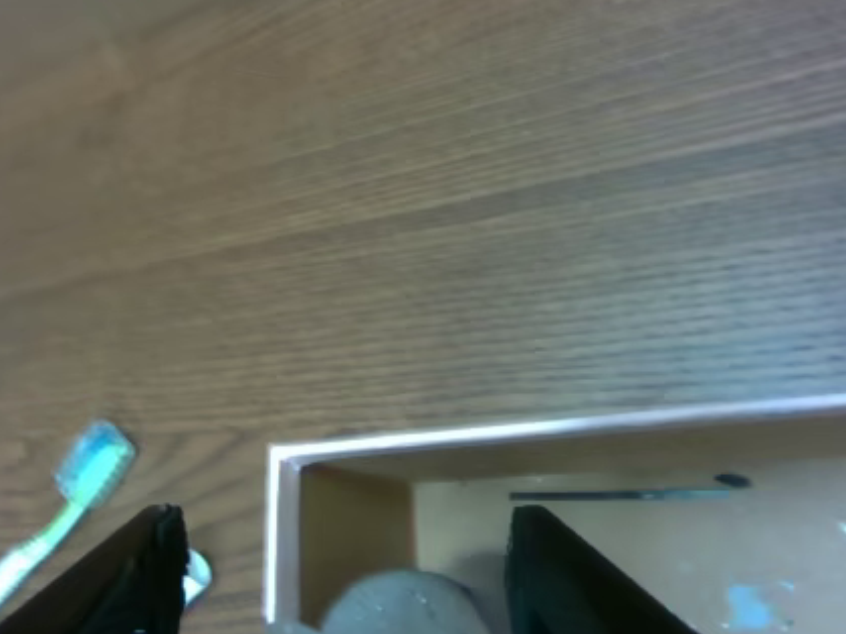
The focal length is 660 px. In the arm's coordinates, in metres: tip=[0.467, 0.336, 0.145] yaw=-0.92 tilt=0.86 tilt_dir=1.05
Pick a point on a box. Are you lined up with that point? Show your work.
Box: at (818, 566)
Spot straight below the gripper: (517, 538)
Gap right in the image ≈ 0.085 m
Gap up in the image ≈ -0.007 m
Image right, in the arm's axes = (cos(yaw), sin(yaw)) = (cos(-0.92), sin(-0.92)) = (0.606, -0.796)
Image up, in the arm's axes = (-sin(yaw), cos(yaw)) = (0.796, 0.606)
Move = gap right · image right + gap up · image up = 0.085 · (0.606, -0.796) + (-0.007) · (0.796, 0.606) = (0.046, -0.072) m
Target = tip + move = (0.467, 0.336) + (0.046, -0.072) = (0.513, 0.264) m
Length of the move = √(0.046² + (-0.072)²) = 0.085 m
Lined up (within 0.02 m)? 0.085 ≥ 0.02, so no
